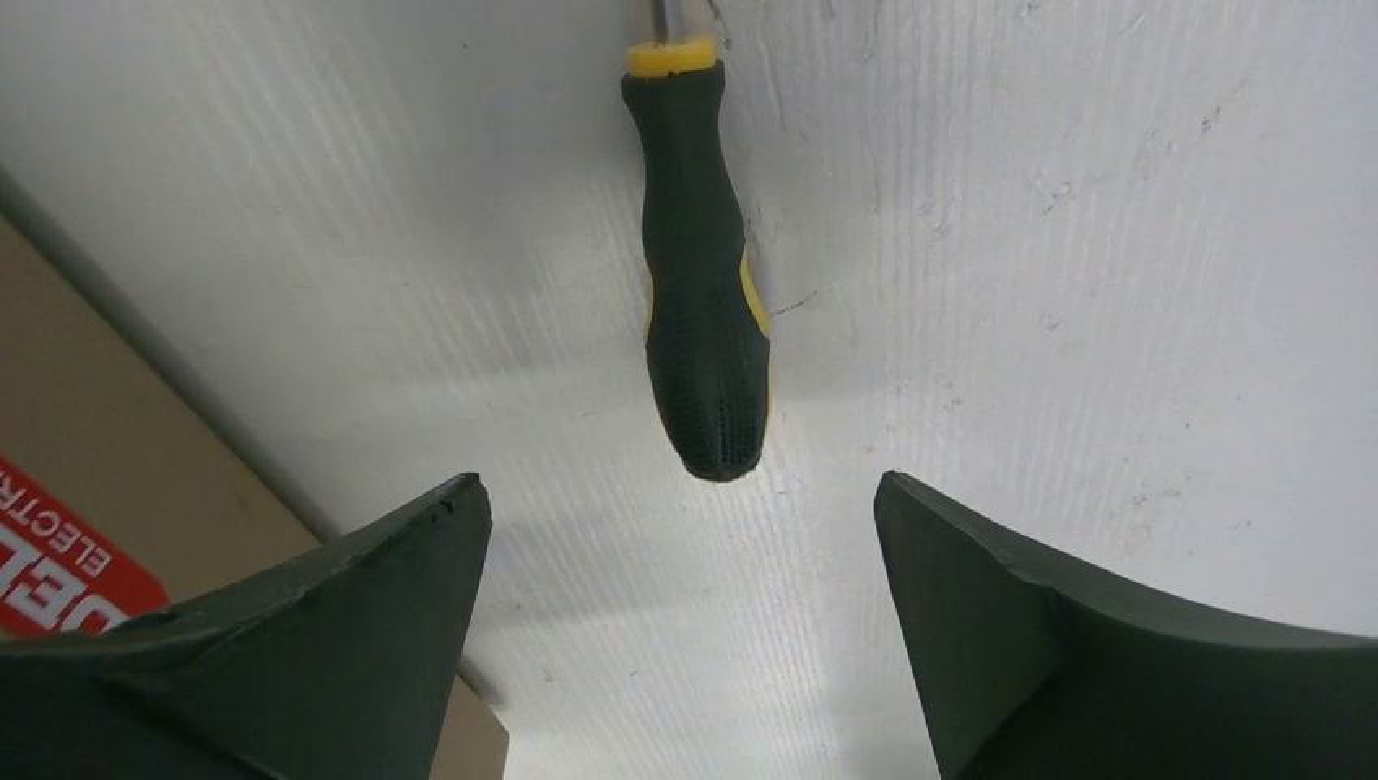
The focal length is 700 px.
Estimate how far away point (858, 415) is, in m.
0.20
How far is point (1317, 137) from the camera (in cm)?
14.7
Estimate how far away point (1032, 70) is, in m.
0.14
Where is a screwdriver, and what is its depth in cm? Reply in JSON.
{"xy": [699, 325], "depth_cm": 15.3}
